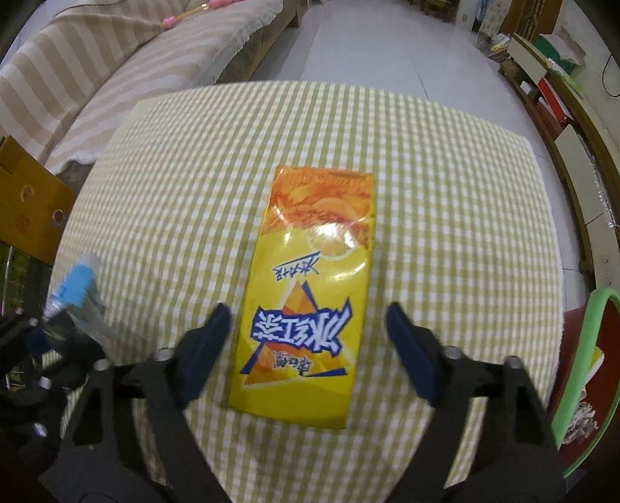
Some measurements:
Prompt: How far from the camera would you say point (373, 259) is? Use a full sentence.
Response: Point (373, 259) appears at a camera distance of 14.6 cm.

Prompt: From where this photo was taken, how far away is point (297, 148)? Use a full sentence.
Response: From the viewpoint of this photo, point (297, 148) is 18.0 cm away.

Prompt: Depth estimate for point (386, 161), please. Use a full sentence.
Response: Relative to the camera, point (386, 161) sits at a depth of 17.0 cm.

Prompt: Report the depth value at point (256, 267). Use a full sentence.
Response: From the lens, point (256, 267) is about 11.1 cm away.

Prompt: Would you say point (474, 344) or point (144, 228) is farther from the camera? Use a full sentence.
Response: Of point (474, 344) and point (144, 228), the more remote from the camera is point (144, 228).

Prompt: Distance of point (474, 344) relative to point (248, 235)? Use a full sentence.
Response: The distance of point (248, 235) from point (474, 344) is about 17.2 cm.

